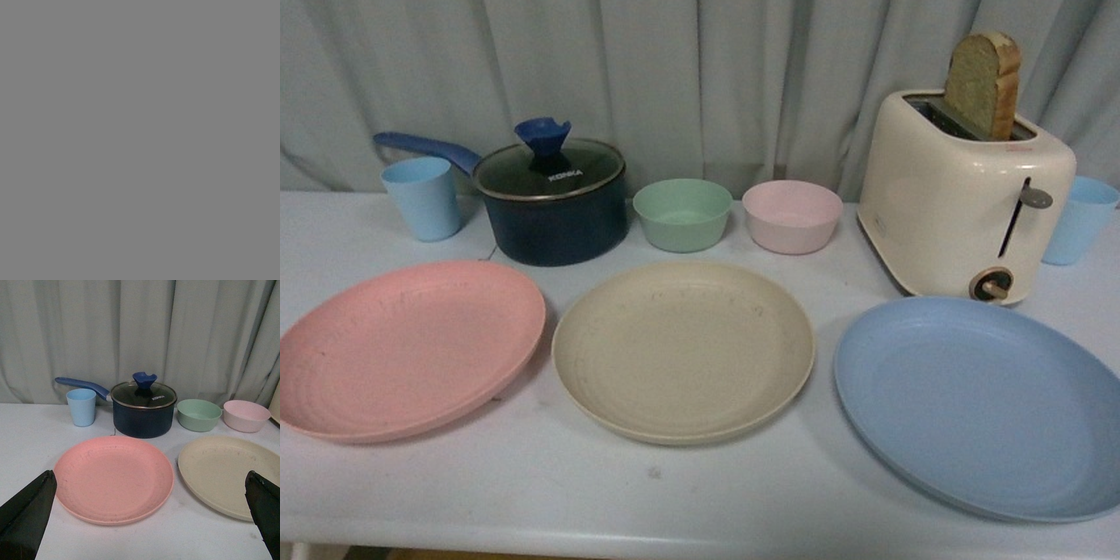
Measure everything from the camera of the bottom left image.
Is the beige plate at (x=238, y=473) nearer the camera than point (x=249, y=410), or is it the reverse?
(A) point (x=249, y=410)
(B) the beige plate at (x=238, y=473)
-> B
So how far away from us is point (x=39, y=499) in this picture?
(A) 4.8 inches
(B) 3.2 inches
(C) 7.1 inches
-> B
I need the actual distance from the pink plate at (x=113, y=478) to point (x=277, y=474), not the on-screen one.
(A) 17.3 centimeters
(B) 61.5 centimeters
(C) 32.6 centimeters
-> C
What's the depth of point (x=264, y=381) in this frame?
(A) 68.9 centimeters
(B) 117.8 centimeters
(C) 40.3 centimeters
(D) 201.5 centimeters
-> A
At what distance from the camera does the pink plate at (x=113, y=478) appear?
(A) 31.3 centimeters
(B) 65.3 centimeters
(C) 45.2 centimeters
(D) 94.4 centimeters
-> C
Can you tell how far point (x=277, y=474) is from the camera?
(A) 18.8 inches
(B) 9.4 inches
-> A
